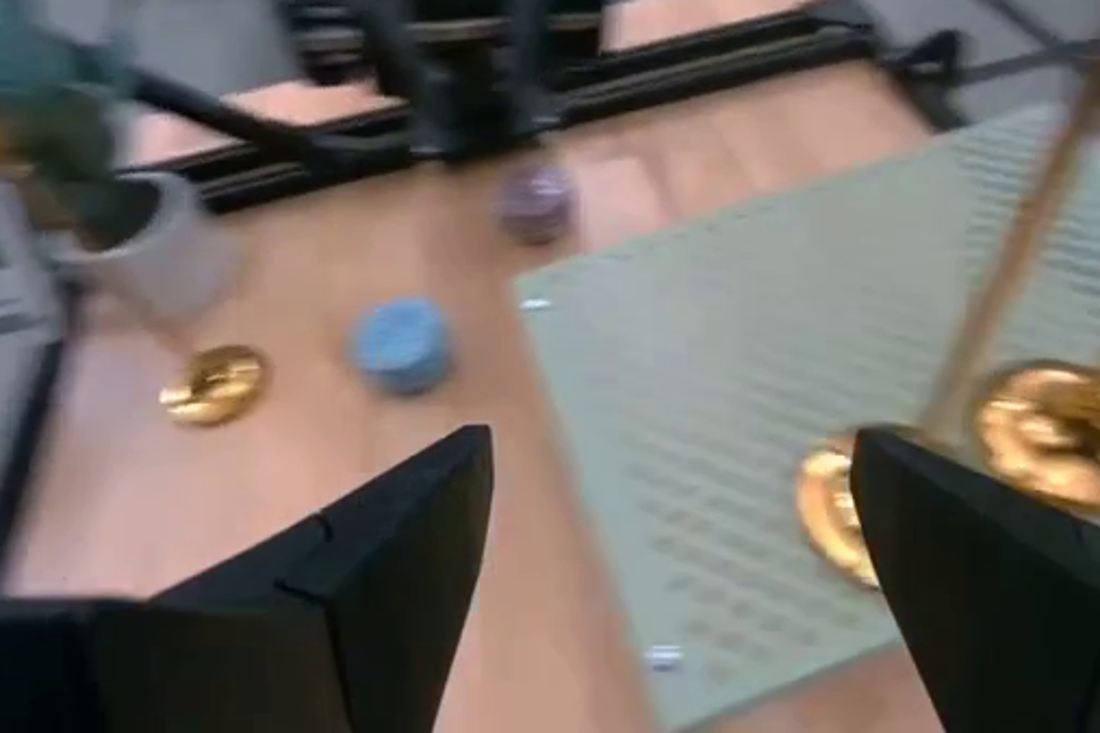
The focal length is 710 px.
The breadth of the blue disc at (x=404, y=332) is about 61 millimetres.
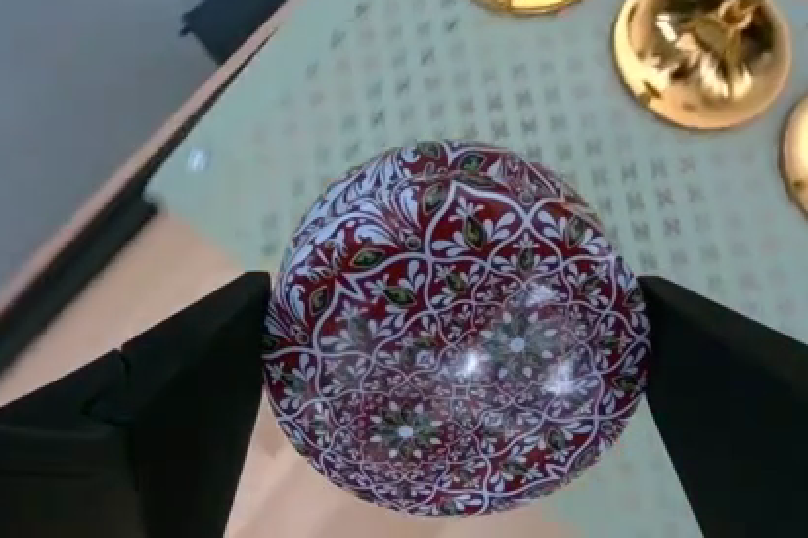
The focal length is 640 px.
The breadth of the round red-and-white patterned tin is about 60 millimetres.
